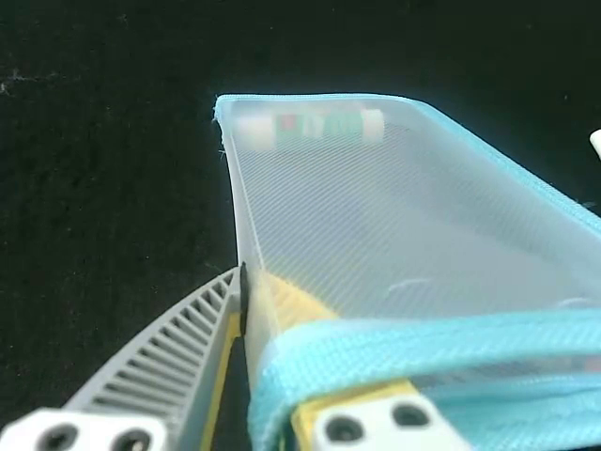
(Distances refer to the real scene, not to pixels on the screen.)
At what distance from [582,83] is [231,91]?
0.802ft

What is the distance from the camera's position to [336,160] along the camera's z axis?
0.254 metres

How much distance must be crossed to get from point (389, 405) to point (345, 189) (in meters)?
0.175

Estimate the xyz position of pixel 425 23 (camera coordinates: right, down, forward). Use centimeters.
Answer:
(9.9, -14.3, 31.3)

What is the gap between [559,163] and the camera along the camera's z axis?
275 millimetres

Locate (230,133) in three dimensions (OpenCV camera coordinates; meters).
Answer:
(-0.037, -0.053, 0.264)

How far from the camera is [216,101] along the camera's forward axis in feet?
0.926

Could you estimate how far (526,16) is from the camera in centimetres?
31.9

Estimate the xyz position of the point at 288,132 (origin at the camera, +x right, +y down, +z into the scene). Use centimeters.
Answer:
(-0.1, -5.4, 26.2)

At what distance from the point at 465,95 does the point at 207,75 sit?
0.576 ft

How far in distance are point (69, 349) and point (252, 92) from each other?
0.614 ft

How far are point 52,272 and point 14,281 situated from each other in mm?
20

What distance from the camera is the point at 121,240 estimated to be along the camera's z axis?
0.246 metres

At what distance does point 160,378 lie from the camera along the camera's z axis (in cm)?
9.0

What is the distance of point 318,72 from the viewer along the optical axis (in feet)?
0.963

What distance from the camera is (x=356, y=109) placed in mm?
273

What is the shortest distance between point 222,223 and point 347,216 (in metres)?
0.074

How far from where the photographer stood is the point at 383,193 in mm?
243
